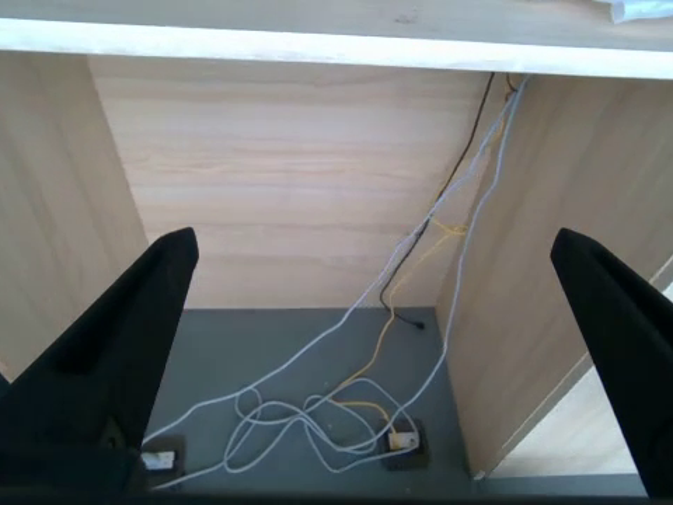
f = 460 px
### depth from camera for the spot at x=424, y=176
Answer in centimeters.
103.7 cm

### Tell me the distance from the viewpoint to the spot at x=239, y=93. Answer in centimeters.
88.8 cm

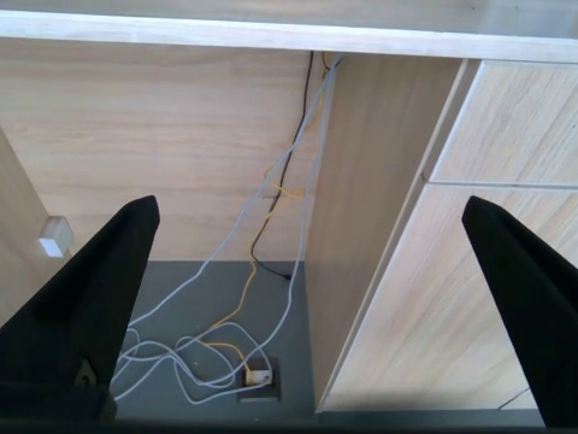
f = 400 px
### depth from camera for the spot at x=364, y=98
Answer in centimeters.
65.3 cm

### Tell me the distance from the viewpoint to the spot at x=34, y=170. Answer in centimeters.
105.6 cm

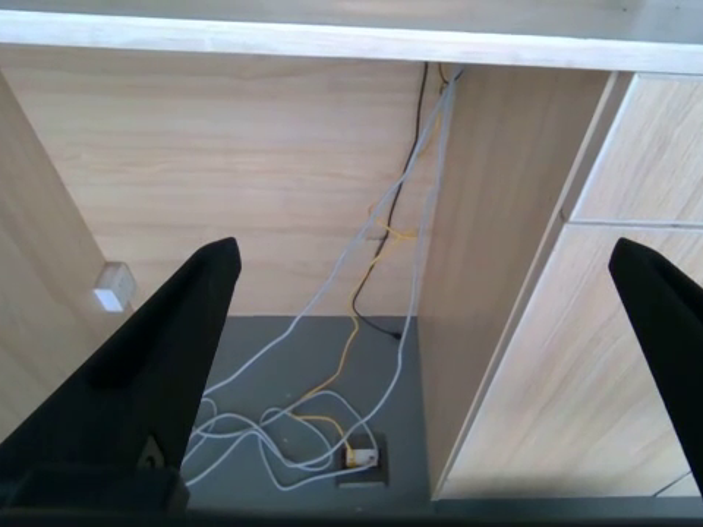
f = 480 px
### depth from camera for the spot at x=409, y=429
Answer in centimeters.
115.4 cm

### Tell me the distance from the viewpoint to the spot at x=517, y=43. Answer in centimeters.
30.1 cm

